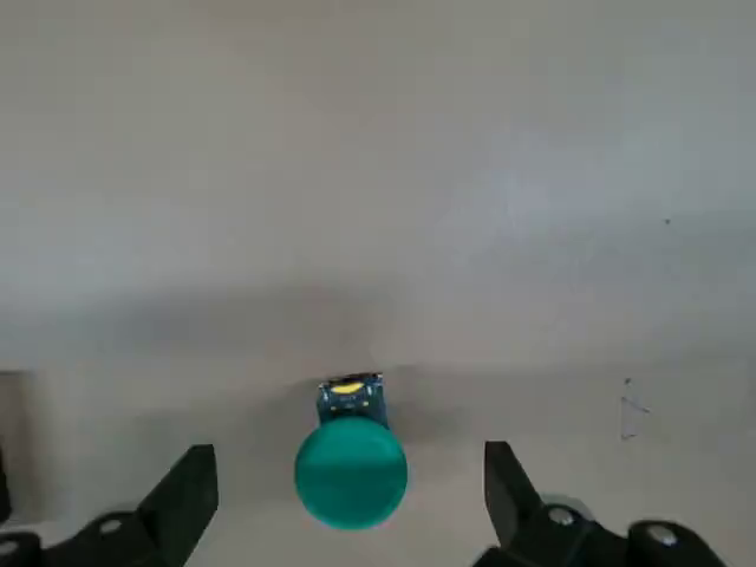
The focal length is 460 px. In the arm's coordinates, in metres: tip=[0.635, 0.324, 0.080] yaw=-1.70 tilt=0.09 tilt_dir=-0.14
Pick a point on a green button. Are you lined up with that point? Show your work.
Green button: at (351, 468)
Going straight down, the gripper lands at: (354, 443)
Offset right in the picture ≈ -0.001 m
Offset up in the picture ≈ -0.009 m
Picture right, in the arm's axes = (cos(yaw), sin(yaw)) = (cos(-1.70), sin(-1.70)) = (-0.129, -0.992)
Picture up, in the arm's axes = (-sin(yaw), cos(yaw)) = (0.992, -0.129)
Move = offset right × picture right + offset up × picture up = -0.001 × (-0.129, -0.992) + (-0.009) × (0.992, -0.129) = (-0.009, 0.002) m
Target = tip + move = (0.635, 0.324) + (-0.009, 0.002) = (0.626, 0.326) m
Distance to move = √((-0.009)² + 0.002²) = 0.009 m
Lined up (within 0.02 m)? 0.009 < 0.02, so yes
